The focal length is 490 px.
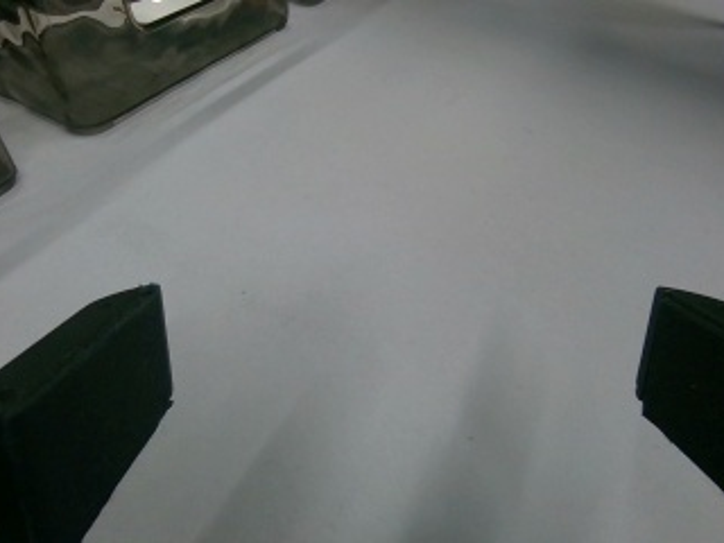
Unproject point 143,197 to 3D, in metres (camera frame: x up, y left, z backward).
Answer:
(0.027, 0.081, -0.180)

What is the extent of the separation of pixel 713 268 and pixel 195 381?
0.645 ft

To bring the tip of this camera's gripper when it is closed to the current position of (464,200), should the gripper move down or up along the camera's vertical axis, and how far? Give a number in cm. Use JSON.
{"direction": "up", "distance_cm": 3.7}

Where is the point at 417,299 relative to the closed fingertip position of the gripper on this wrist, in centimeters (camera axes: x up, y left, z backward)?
(-0.2, -0.9, -5.1)

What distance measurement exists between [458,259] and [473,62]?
0.530 ft

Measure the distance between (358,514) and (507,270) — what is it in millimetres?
100

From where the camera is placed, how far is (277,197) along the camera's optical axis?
18.8 centimetres

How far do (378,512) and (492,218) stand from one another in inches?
4.77

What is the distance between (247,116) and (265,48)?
67 millimetres

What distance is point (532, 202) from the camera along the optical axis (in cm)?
20.7

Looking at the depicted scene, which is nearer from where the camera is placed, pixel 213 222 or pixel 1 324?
pixel 1 324

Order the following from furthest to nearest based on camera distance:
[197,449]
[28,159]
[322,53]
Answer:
[322,53] → [28,159] → [197,449]

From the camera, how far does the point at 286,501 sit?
11.9 cm

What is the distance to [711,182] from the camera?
233mm

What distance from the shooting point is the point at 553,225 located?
0.652ft

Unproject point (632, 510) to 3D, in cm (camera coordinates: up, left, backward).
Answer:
(-6.2, -7.1, -12.7)

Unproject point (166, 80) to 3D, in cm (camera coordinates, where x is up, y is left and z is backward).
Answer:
(8.6, 8.8, -22.0)

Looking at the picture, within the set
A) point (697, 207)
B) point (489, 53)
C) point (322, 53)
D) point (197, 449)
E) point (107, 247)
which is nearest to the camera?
point (197, 449)

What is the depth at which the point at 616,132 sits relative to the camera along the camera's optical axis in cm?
25.3

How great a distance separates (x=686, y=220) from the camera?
21.2 cm

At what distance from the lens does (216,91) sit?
0.232 m

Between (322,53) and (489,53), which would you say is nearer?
(322,53)

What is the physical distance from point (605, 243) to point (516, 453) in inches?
4.02

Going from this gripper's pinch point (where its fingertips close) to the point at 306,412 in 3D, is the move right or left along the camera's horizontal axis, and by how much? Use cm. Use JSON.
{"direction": "left", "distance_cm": 2.4}

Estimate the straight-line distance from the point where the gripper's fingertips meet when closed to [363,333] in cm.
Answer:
4.2

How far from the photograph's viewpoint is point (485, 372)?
149 mm

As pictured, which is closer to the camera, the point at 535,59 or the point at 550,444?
the point at 550,444
